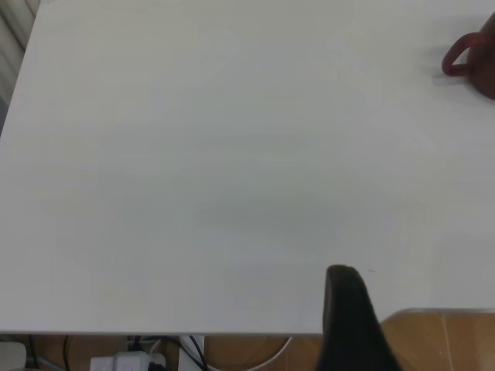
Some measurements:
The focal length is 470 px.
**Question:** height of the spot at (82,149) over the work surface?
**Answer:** 0 mm.

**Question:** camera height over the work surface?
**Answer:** 462 mm.

